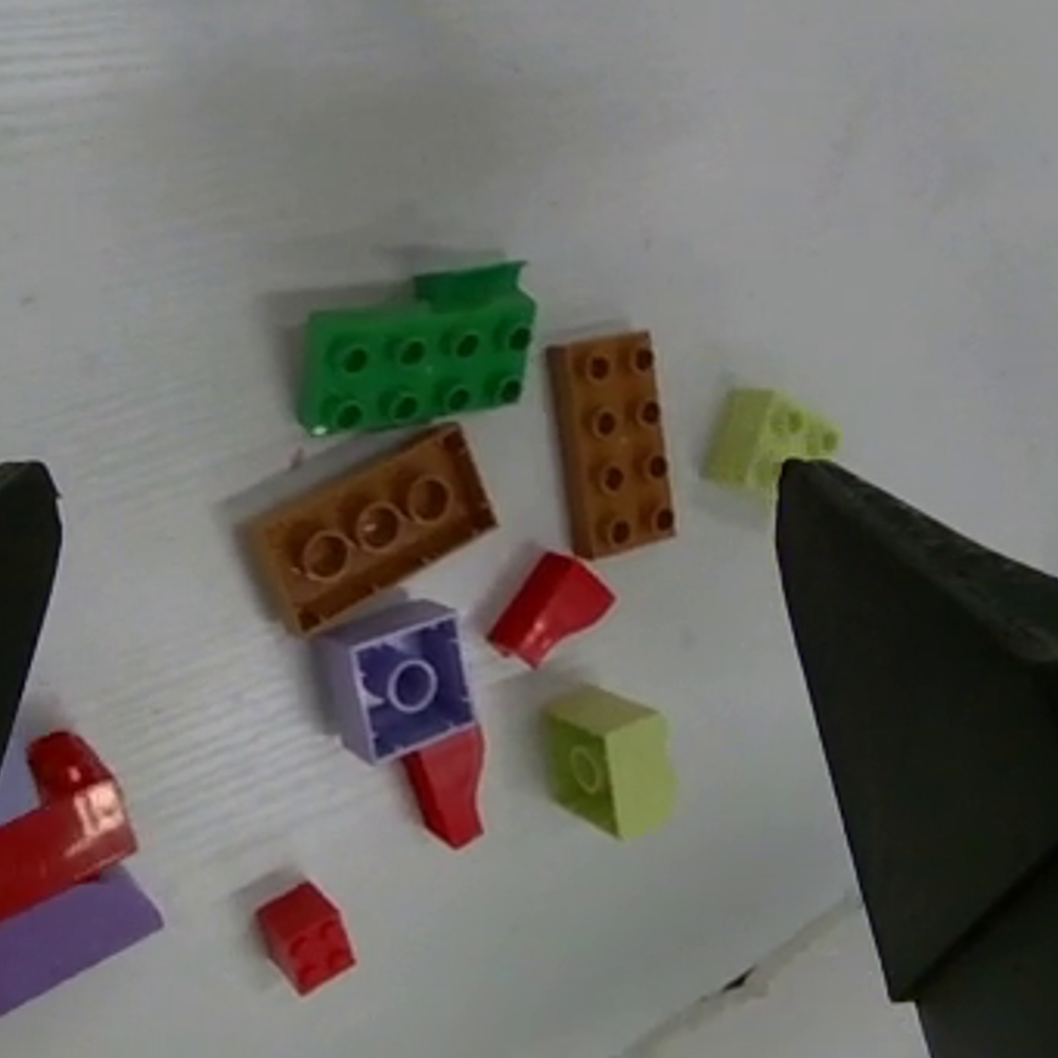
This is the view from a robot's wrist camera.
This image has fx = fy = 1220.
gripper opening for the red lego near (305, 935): 1.9 centimetres
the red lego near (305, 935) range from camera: 30.0 centimetres
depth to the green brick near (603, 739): 33.1 centimetres
